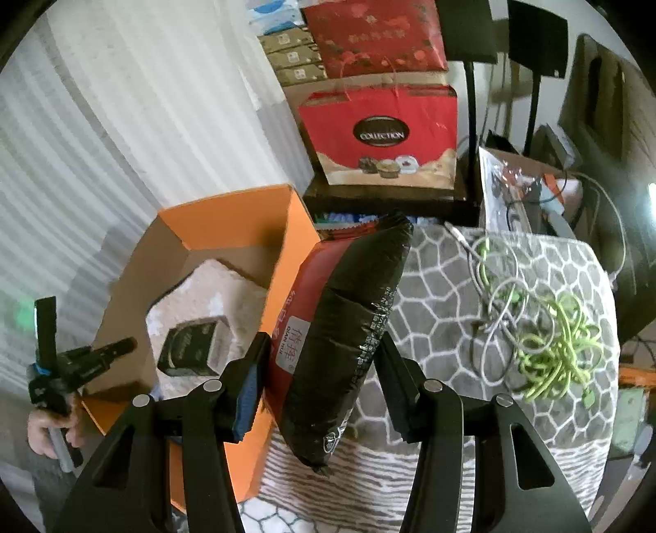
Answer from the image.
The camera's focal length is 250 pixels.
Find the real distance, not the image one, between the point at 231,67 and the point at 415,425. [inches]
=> approx 19.9 in
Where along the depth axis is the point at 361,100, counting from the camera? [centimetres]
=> Its depth is about 39.9 cm.
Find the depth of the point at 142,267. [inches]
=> It's roughly 11.7 in from the lens.
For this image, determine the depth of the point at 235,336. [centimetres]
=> 23.0 cm from the camera.
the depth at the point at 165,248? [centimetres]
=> 33.5 cm from the camera.
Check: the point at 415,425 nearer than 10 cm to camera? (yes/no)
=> yes
